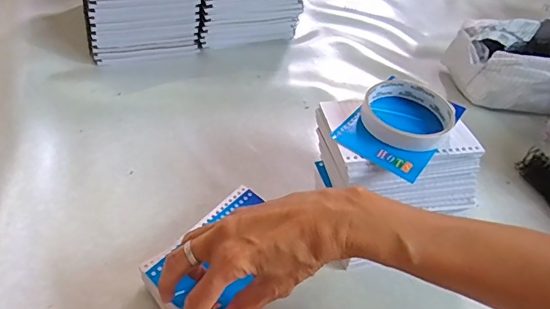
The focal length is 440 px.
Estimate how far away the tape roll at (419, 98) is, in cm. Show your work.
Endpoints: (361, 114), (455, 114)
Actual size ≈ 8.9 cm
Size in pixels = 455 - 361 = 94 px
Distance = focal length * actual size / size in pixels = 440 * 8.9 / 94 = 41.7 cm
